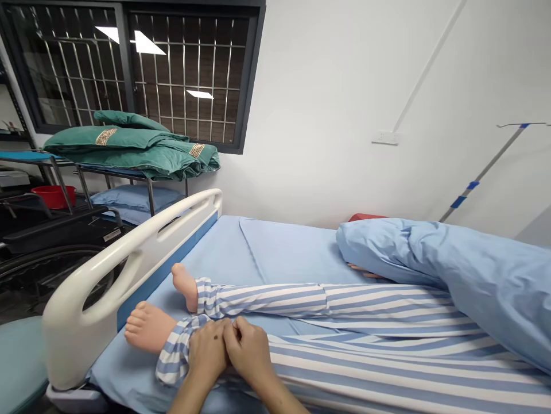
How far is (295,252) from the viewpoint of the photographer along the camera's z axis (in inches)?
32.46

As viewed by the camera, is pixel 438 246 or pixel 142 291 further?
pixel 438 246

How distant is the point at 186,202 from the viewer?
0.57 metres

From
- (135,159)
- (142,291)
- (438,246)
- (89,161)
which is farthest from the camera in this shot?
(89,161)

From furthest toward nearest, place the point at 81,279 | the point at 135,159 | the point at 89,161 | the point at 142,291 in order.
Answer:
the point at 89,161, the point at 135,159, the point at 142,291, the point at 81,279

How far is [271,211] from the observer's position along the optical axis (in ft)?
4.59

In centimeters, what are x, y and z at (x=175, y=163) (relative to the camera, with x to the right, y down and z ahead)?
(-55.7, -32.4, 91.9)

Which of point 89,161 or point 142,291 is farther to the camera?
point 89,161

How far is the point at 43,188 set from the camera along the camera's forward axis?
1.35 m

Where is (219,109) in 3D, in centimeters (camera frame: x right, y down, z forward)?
(-61.3, -141.1, 187.7)

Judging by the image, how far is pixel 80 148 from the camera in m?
0.90

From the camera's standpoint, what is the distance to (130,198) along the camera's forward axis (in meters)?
1.17

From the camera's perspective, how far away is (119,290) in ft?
1.13

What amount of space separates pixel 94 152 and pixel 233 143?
878 mm

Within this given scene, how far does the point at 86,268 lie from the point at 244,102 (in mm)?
1397

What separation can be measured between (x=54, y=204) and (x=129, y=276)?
5.772 feet

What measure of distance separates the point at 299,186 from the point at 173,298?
1.11 meters

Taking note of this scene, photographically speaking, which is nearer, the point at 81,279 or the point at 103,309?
the point at 81,279

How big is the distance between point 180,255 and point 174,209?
24.1cm

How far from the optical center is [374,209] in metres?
1.49

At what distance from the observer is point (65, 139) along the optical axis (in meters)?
0.84

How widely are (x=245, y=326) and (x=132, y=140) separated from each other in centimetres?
115.2

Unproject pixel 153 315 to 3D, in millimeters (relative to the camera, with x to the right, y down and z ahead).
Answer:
(-229, 270, 304)
